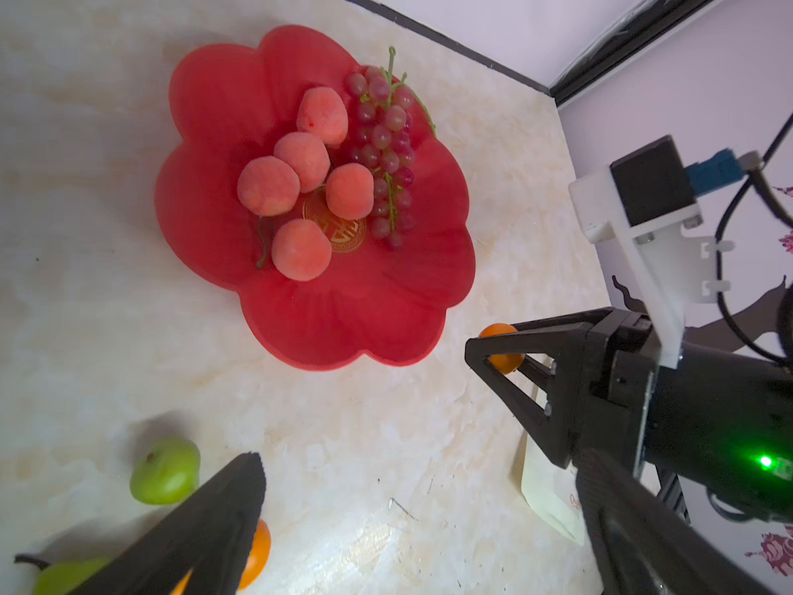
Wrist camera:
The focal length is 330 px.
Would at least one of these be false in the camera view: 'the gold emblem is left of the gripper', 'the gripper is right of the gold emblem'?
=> no
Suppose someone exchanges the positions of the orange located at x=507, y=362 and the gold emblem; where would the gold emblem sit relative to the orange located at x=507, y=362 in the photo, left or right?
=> right
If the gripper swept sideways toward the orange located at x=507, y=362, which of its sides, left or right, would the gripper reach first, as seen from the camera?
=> left
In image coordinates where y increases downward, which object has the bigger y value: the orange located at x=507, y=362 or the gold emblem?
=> the orange
